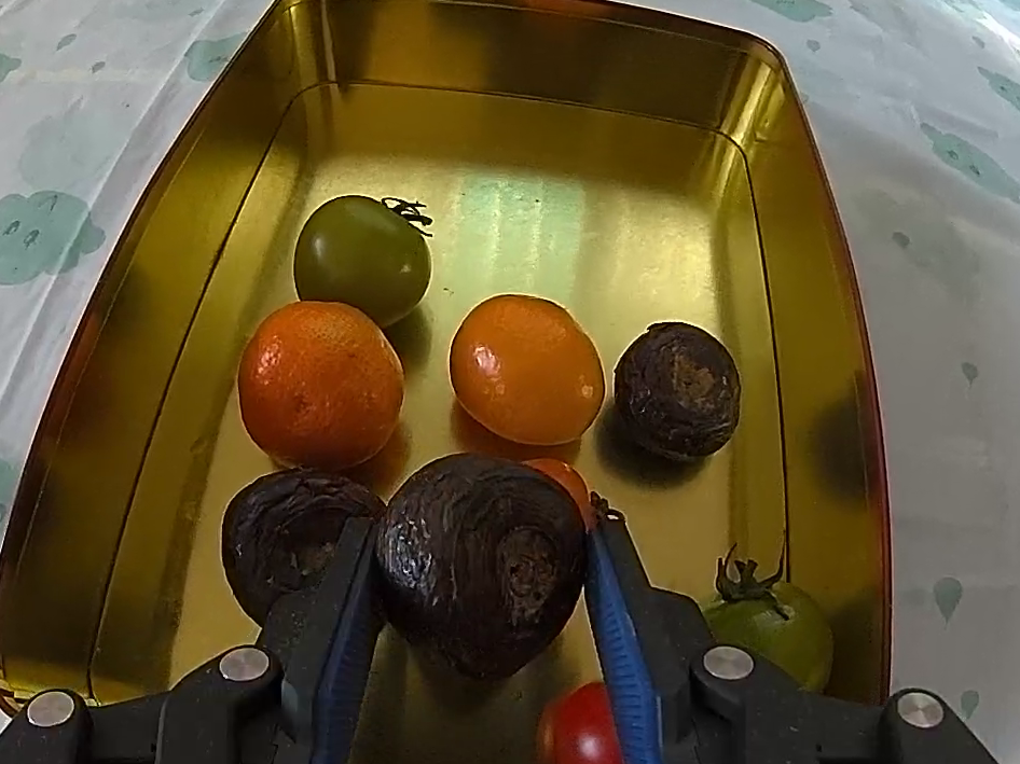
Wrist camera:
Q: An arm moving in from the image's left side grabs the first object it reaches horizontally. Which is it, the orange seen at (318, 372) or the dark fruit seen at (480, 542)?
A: the orange
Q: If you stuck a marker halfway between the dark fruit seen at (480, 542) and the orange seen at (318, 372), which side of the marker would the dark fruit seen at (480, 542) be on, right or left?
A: right
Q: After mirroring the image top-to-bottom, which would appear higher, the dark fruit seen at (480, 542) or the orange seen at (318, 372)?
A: the dark fruit
